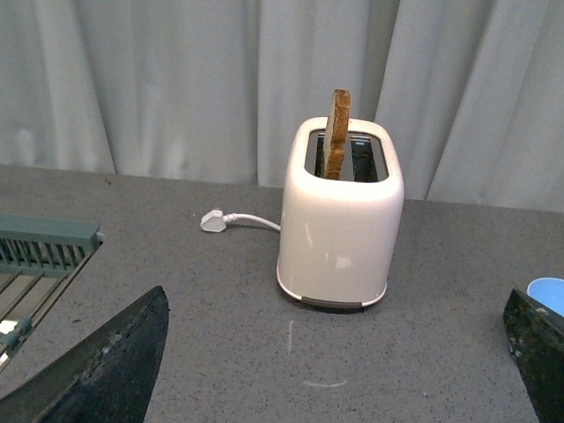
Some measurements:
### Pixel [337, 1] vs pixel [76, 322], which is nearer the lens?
pixel [76, 322]

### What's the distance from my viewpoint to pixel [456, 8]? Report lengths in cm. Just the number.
57.1

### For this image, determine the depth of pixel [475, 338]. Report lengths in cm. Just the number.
45.1

